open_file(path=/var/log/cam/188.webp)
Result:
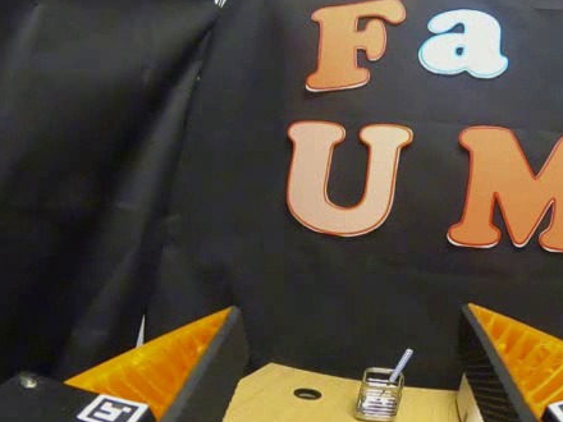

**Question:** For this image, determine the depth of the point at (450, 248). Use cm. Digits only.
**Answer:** 82.3

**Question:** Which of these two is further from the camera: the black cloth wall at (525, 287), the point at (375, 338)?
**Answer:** point at (375, 338)

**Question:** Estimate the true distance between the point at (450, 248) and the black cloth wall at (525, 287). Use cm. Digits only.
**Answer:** 18.8

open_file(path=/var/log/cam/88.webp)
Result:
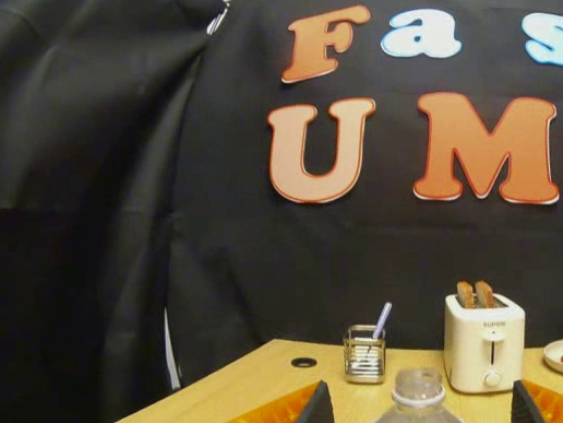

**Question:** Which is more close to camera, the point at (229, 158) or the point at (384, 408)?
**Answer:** point at (384, 408)

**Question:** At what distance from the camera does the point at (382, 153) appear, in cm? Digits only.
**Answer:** 82.0

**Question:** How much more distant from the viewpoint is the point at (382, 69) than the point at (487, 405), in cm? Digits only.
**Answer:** 53.5

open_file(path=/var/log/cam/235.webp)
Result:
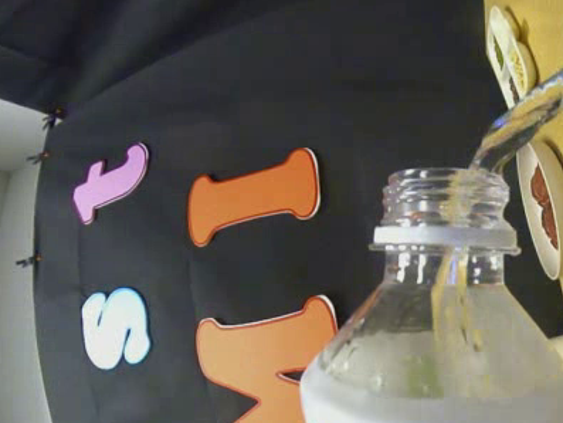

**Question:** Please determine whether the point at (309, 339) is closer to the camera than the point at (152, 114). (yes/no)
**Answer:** yes

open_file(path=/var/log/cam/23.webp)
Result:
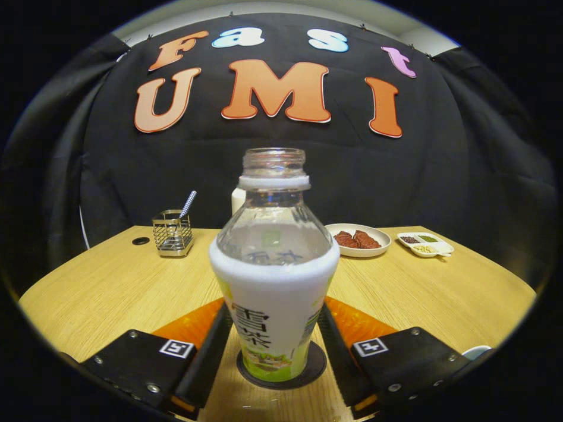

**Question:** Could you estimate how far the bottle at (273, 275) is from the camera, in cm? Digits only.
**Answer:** 6.8

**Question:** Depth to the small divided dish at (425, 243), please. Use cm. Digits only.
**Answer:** 40.7

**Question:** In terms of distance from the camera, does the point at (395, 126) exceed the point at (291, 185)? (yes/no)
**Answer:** yes

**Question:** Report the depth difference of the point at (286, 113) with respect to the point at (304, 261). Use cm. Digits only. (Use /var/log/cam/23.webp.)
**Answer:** 46.5

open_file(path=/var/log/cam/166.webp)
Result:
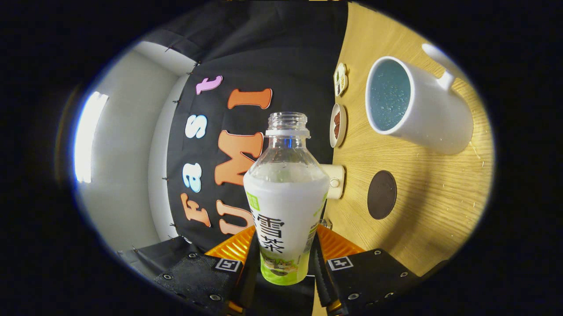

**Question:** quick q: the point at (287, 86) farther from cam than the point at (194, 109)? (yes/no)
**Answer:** no

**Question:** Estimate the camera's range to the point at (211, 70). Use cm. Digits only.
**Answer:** 87.8

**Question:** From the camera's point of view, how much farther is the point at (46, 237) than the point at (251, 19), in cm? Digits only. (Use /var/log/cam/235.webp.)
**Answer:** 18.3

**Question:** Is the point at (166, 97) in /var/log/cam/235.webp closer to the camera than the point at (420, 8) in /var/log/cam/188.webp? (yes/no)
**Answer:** no

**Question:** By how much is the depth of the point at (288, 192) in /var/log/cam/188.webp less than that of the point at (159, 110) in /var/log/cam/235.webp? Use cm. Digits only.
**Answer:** 20.4

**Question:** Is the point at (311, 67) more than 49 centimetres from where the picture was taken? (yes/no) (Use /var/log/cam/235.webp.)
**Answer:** yes

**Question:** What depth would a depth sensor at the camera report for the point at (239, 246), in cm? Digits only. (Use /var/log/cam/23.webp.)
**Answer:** 7.8

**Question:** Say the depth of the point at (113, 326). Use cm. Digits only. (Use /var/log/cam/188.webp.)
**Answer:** 89.7

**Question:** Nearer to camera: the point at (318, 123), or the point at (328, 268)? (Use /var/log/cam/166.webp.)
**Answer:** point at (328, 268)

